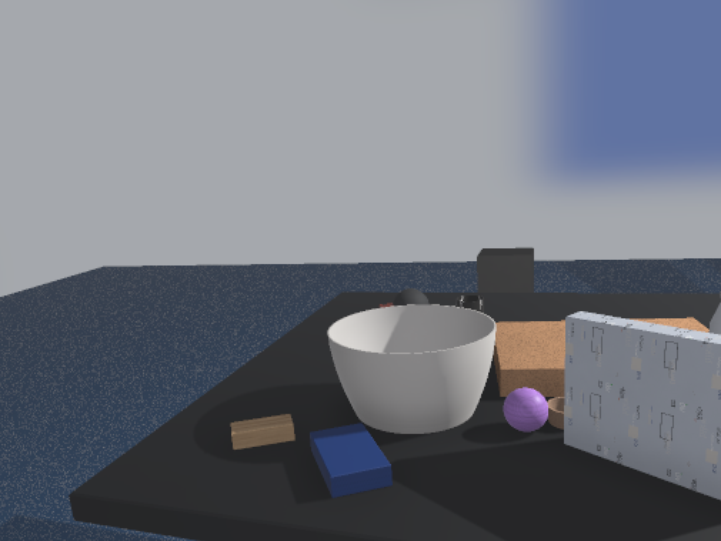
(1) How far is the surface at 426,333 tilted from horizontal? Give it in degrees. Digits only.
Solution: 78
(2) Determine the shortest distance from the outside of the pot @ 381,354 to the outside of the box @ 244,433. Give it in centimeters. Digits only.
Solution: 6.3
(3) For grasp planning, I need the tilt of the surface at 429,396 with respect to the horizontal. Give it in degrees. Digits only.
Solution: 75
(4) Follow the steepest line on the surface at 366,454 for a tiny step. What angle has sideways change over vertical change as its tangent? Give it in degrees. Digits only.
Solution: 90
